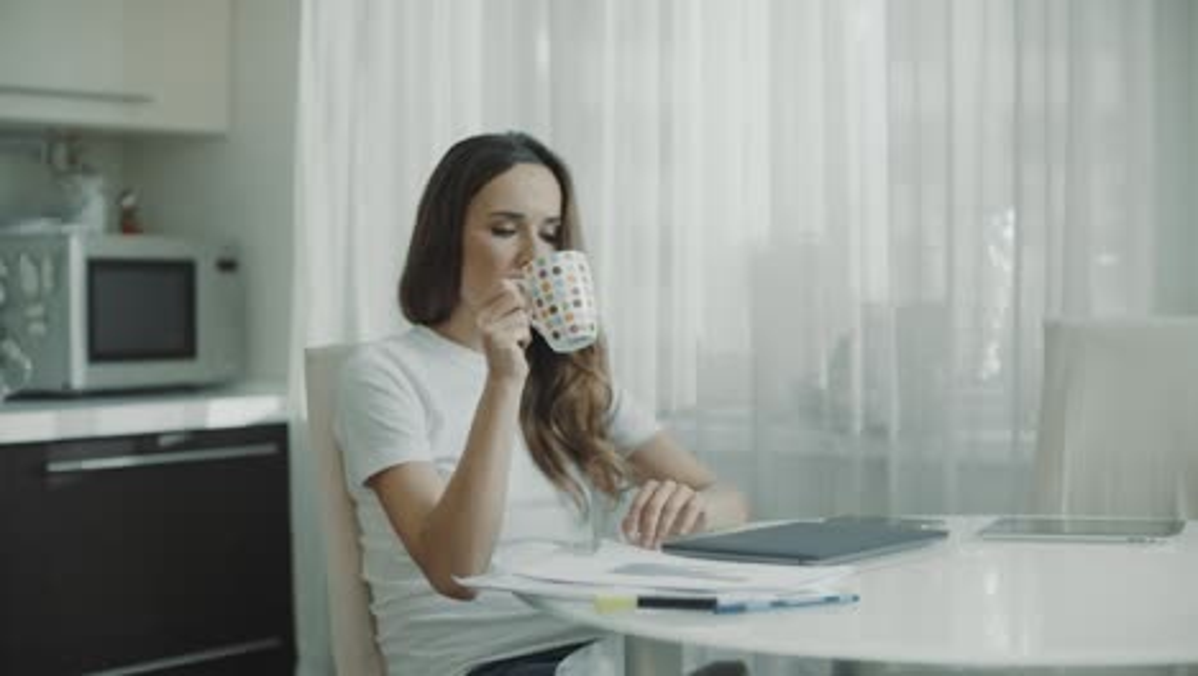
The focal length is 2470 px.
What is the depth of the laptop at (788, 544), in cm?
246.4
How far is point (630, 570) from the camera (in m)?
2.305
